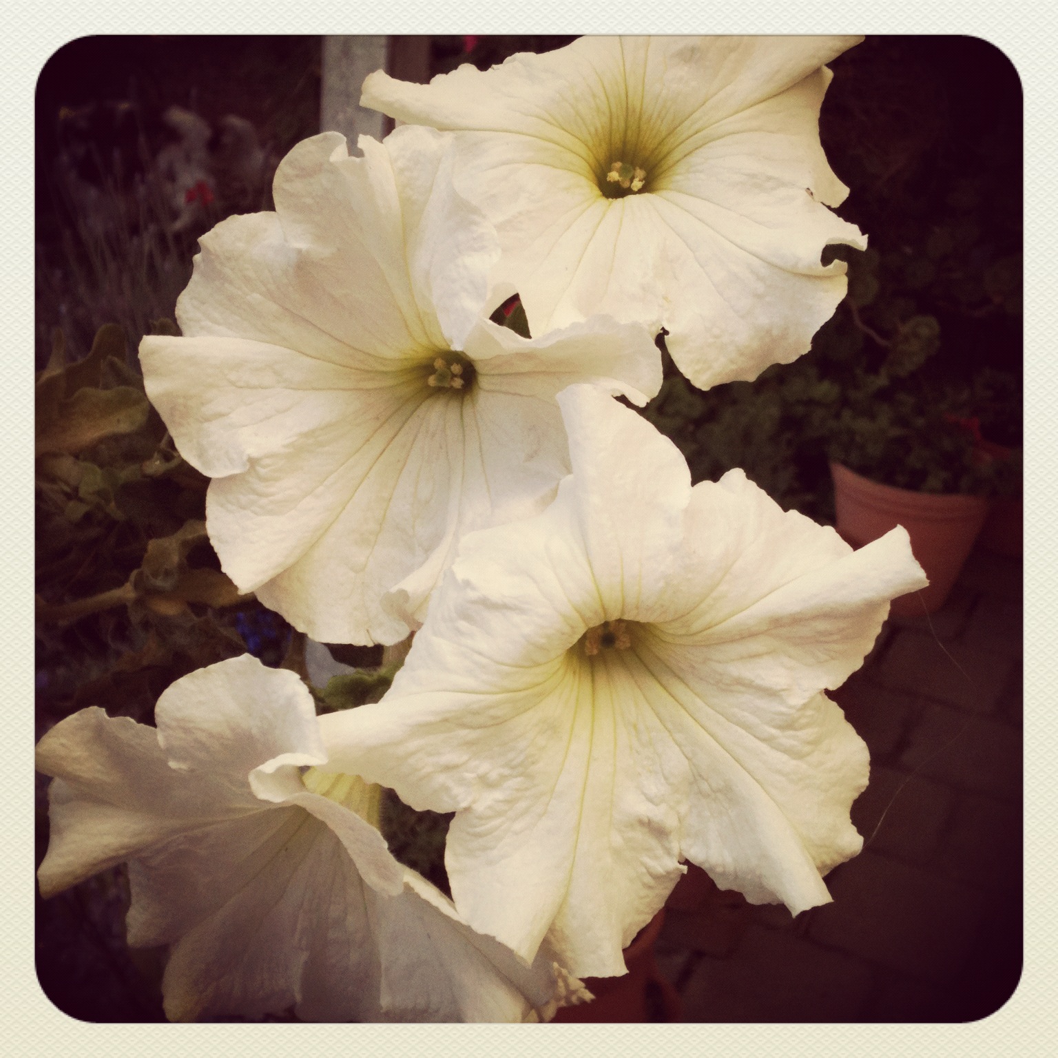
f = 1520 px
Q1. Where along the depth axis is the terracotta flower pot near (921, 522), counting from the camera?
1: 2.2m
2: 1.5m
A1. 2

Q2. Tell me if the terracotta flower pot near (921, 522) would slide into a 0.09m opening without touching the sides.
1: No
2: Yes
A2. 1

